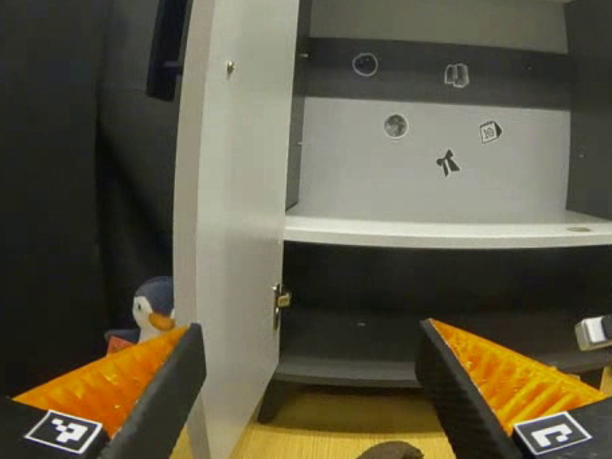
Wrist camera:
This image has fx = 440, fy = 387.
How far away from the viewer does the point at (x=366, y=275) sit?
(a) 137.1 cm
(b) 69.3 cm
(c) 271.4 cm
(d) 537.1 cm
(b)

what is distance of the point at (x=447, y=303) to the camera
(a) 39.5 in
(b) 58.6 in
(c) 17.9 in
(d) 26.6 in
(d)

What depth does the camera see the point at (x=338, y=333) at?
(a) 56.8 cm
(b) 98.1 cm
(a)

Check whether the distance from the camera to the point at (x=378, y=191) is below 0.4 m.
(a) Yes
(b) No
(b)

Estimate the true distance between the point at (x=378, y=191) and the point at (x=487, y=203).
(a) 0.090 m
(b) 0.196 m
(b)

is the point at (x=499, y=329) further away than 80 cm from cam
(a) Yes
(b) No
(b)

